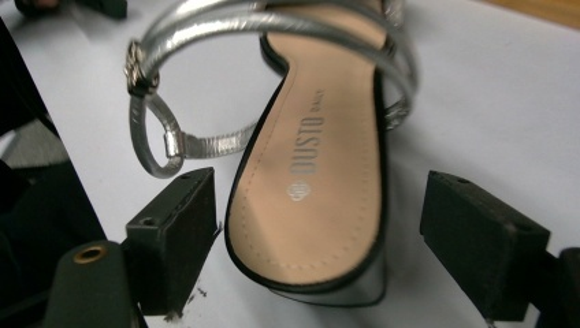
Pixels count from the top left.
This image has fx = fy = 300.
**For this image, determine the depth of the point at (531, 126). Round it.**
0.14 m

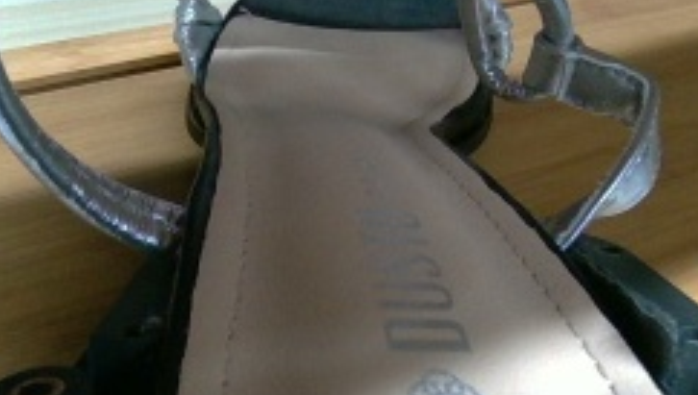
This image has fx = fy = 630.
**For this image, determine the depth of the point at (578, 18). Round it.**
0.27 m

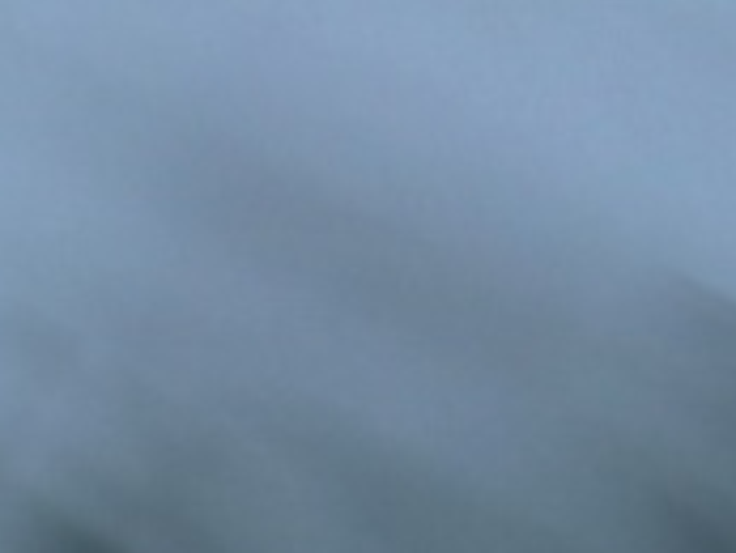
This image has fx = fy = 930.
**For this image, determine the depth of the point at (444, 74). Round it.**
0.16 m

